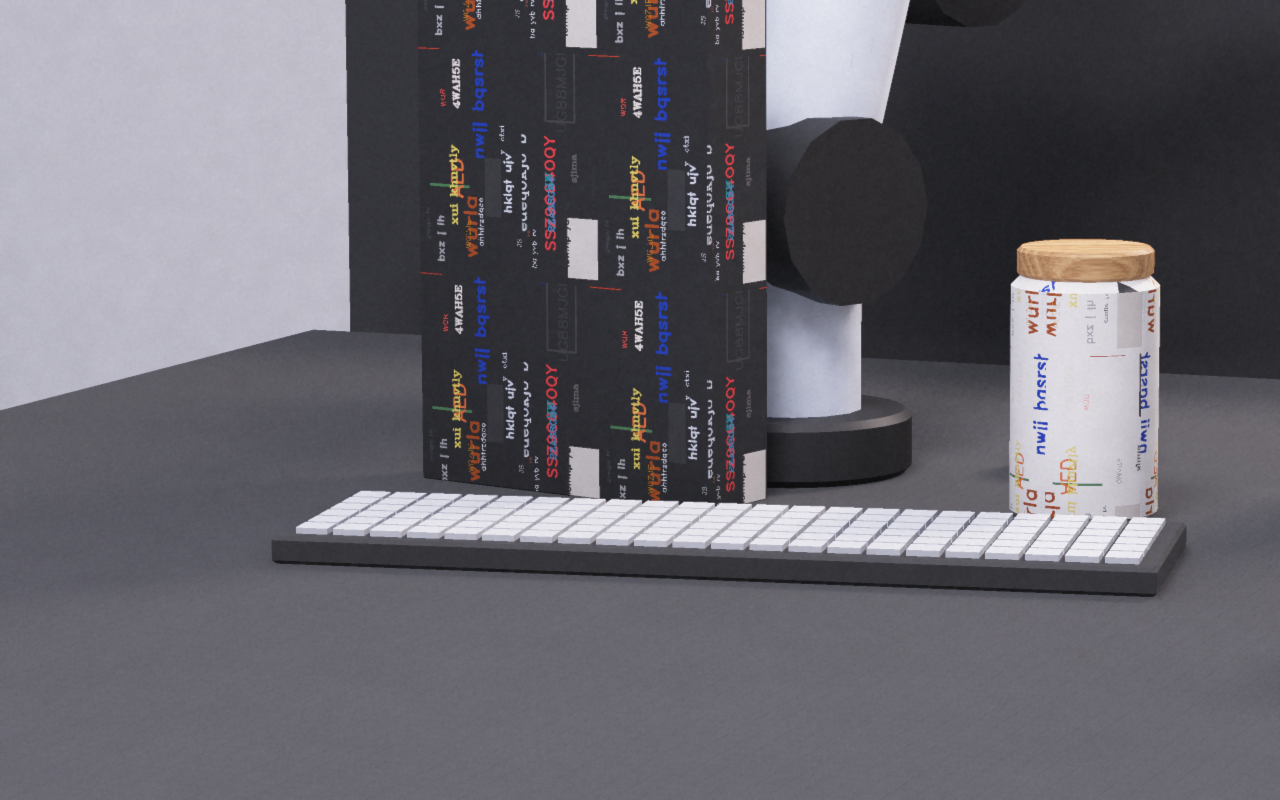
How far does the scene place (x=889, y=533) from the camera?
2088mm

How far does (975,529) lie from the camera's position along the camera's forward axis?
6.881ft

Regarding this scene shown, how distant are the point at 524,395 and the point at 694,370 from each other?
0.381 feet

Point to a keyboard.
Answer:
(740,543)

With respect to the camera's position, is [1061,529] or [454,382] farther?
[454,382]

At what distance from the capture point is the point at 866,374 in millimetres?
2762

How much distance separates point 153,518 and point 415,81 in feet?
2.780

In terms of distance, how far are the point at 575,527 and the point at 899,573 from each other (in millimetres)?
172

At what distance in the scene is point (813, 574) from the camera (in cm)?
204.6

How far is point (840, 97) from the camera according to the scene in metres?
2.331

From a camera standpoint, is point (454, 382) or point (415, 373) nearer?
point (454, 382)

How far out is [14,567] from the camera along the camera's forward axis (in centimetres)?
210.3

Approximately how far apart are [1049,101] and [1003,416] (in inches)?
13.58

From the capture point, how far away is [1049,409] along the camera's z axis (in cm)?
218.1

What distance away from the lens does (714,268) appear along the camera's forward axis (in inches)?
87.90

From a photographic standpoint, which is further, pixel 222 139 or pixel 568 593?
pixel 222 139

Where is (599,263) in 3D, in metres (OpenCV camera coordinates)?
(-0.021, -0.072, 2.271)

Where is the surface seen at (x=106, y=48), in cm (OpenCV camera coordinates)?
(-74.5, -49.1, 599.6)
